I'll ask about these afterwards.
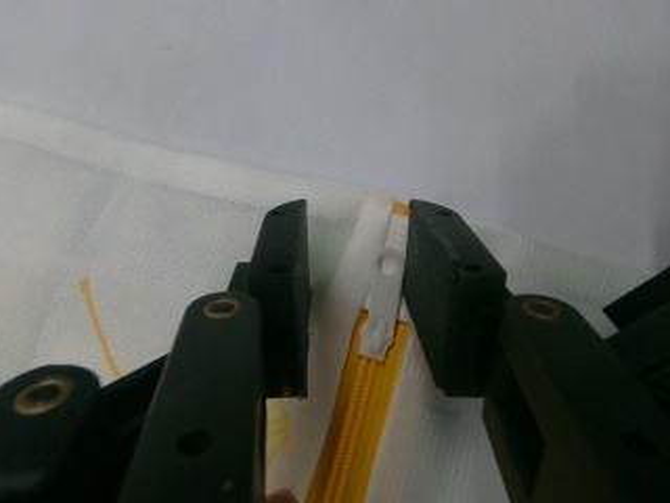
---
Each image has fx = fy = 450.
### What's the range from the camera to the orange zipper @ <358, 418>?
10.0 centimeters, roughly.

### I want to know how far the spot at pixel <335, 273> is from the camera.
I'd say 11.2 centimeters.

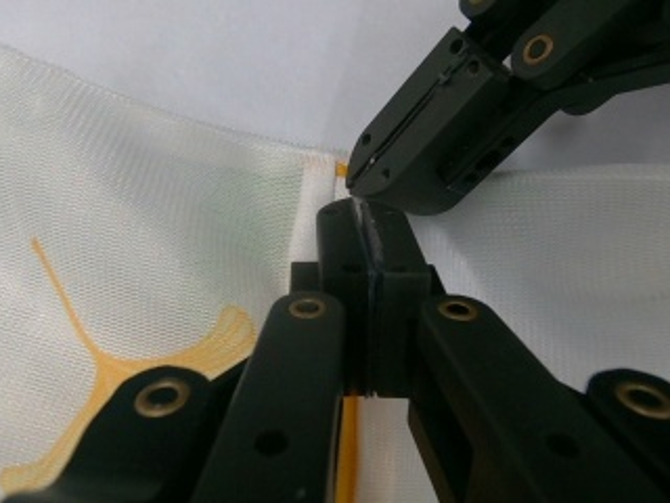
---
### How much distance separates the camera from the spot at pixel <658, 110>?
Estimated at 12.8 centimeters.

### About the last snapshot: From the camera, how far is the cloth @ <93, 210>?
11.7 centimeters.

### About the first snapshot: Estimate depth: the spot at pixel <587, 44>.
Depth: 14.1 centimeters.

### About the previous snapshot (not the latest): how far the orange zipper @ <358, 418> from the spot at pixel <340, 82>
Around 9.5 centimeters.

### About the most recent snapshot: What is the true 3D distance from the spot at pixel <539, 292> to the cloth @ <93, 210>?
The distance is about 11.4 centimeters.

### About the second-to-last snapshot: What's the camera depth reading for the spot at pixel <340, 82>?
It's roughly 13.6 centimeters from the lens.

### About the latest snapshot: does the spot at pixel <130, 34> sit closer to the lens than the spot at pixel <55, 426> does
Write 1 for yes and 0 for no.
0

